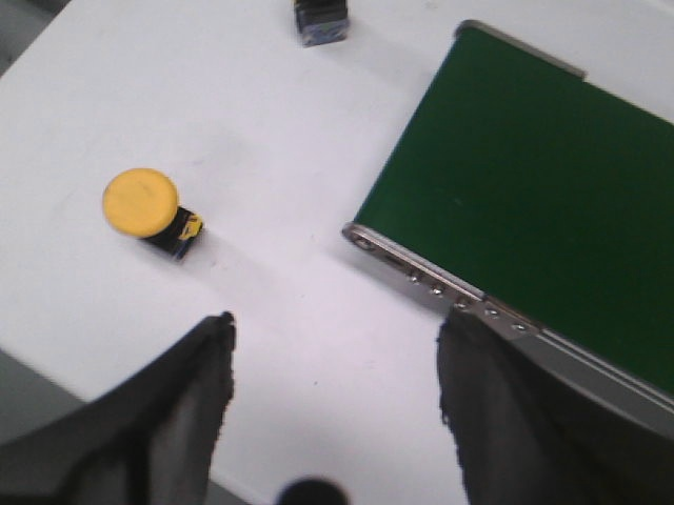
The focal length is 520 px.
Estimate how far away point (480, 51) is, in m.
0.313
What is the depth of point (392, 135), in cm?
36.9
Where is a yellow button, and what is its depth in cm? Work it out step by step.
Pixel: (141, 197)
Endpoints: (103, 203), (177, 203)
Apparent size = 177 − 103 = 74 px
True size ≈ 3.7 cm
Distance from the camera = focal length × true size / apparent size = 520 × 3.7 / 74 = 26.0 cm
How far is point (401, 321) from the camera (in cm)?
33.2
